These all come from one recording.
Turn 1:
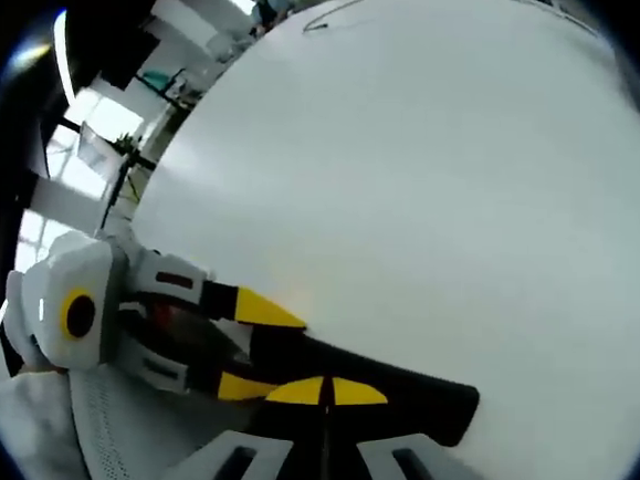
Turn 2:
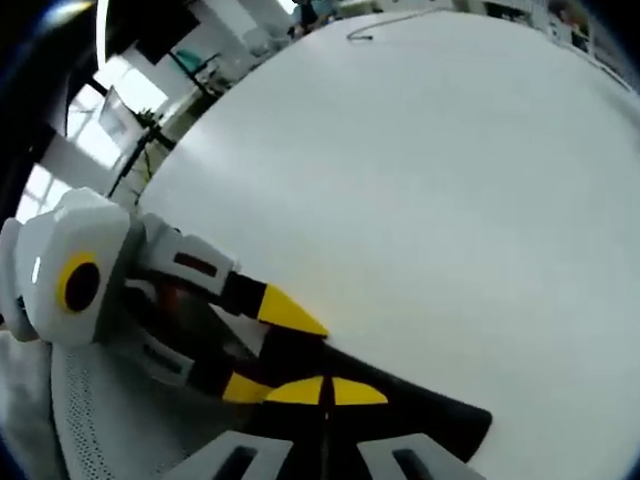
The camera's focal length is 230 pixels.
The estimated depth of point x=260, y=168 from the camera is 28.0 centimeters.
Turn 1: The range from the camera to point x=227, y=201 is 25.2 centimeters.
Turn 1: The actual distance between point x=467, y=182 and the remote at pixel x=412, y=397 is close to 13.6 centimeters.
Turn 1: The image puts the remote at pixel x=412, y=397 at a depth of 8.8 centimeters.
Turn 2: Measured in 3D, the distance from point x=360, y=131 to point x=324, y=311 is 19.1 centimeters.
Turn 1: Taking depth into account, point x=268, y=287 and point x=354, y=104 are 20.2 centimeters apart.
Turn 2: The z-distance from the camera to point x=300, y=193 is 22.1 centimeters.
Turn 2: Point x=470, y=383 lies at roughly 9.2 centimeters from the camera.
